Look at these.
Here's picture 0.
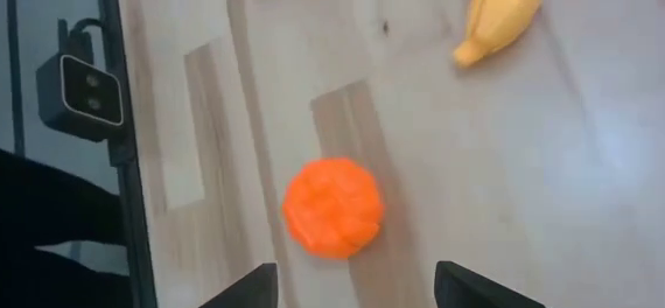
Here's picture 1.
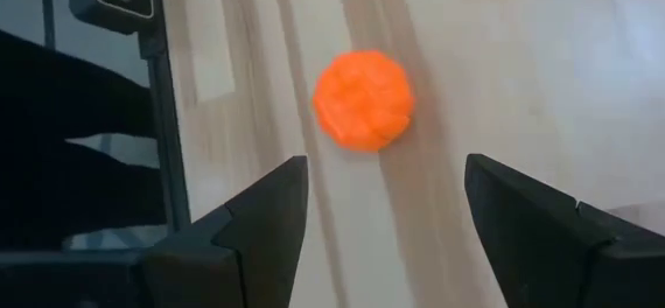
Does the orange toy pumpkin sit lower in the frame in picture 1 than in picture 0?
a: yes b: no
b
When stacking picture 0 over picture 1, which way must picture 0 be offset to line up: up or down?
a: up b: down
a
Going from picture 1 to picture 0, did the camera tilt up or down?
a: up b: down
a
